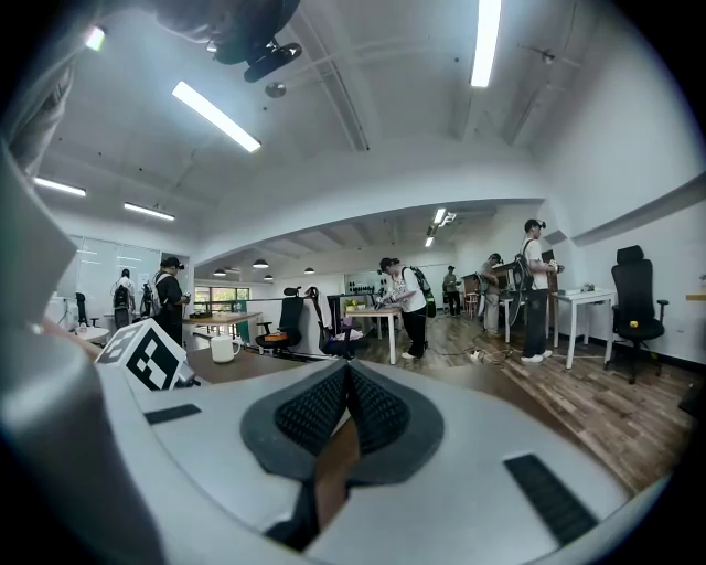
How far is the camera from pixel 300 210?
2.73 meters

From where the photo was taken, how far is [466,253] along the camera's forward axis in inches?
189.21

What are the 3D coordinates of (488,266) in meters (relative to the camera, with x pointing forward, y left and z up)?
(2.560, -2.518, 0.253)

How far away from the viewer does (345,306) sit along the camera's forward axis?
2579 millimetres

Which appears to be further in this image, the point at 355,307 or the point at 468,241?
the point at 468,241

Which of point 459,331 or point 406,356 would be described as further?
point 459,331

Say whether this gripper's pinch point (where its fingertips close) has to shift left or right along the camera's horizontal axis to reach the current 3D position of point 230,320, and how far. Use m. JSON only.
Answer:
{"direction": "left", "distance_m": 1.564}

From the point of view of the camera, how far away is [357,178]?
241.6 cm

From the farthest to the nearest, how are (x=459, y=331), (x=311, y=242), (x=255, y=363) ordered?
1. (x=311, y=242)
2. (x=459, y=331)
3. (x=255, y=363)

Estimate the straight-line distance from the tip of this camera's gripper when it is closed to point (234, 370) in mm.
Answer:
589

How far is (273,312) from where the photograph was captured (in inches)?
103.79

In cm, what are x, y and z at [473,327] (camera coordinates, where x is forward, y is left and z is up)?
(338.6, -292.8, -112.3)

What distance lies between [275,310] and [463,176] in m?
3.60

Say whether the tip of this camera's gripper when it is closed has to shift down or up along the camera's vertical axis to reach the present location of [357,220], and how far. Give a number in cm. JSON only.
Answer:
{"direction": "up", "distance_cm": 98.8}

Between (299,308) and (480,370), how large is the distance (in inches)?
89.00

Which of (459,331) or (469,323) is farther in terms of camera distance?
(469,323)

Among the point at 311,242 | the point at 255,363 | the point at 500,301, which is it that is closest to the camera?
the point at 255,363

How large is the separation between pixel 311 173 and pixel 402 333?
3788 mm

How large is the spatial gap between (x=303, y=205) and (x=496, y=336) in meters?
4.27

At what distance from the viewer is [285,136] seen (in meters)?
2.12

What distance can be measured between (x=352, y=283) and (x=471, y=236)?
425.1cm

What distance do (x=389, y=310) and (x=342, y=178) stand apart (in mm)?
2243

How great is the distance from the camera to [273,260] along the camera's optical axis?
5.54 metres

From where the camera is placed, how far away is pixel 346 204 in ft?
8.06

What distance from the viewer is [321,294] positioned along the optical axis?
1982mm

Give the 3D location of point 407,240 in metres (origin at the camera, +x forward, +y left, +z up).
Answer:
(5.415, -1.913, 1.367)

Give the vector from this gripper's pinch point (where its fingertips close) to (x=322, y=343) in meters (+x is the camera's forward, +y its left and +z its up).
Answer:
(1.750, 0.325, -0.687)
